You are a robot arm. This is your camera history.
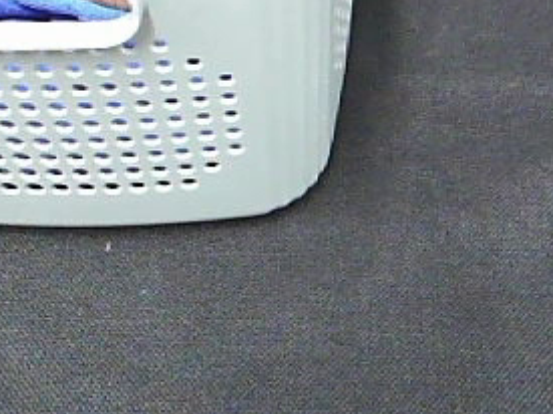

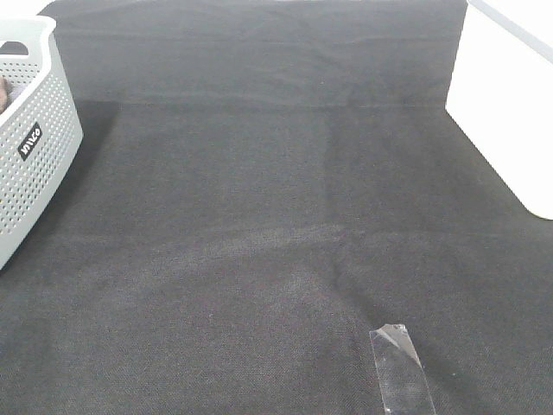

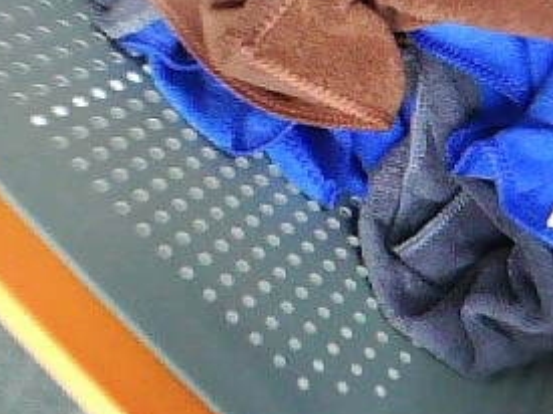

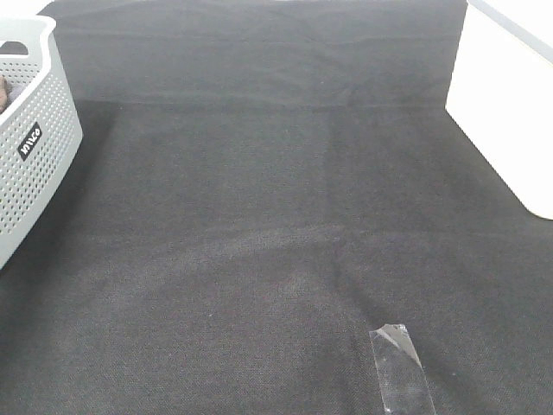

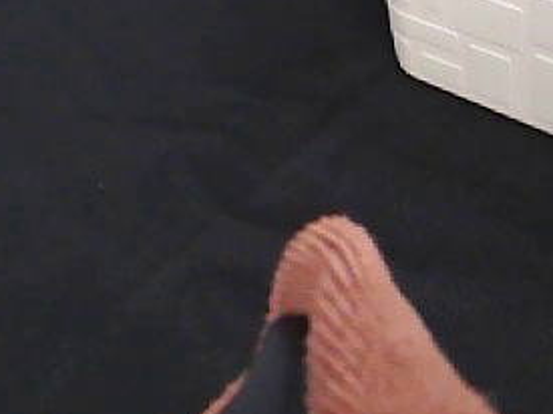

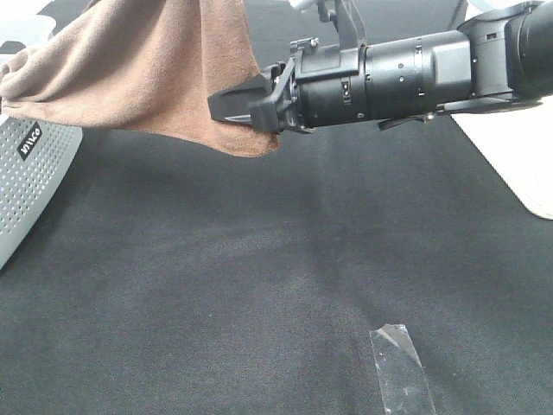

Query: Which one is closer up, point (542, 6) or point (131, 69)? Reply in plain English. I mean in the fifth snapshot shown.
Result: I'd say point (542, 6).
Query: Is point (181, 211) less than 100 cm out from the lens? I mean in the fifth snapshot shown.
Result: yes
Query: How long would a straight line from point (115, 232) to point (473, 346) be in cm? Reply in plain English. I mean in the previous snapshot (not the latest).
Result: Close to 25.4 cm.
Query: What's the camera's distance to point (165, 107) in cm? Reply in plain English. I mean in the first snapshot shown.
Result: 35.8 cm from the camera.
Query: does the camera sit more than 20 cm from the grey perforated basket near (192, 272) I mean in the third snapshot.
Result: yes
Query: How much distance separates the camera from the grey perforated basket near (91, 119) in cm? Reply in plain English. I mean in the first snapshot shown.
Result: It's 36.3 cm away.
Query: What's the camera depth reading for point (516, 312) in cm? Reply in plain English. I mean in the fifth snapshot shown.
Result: Its depth is about 60.0 cm.
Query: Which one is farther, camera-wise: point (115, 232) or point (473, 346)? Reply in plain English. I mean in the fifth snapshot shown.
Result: Point (115, 232) is further away.
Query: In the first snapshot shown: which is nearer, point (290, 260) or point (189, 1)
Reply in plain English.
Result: Point (189, 1) is nearer.
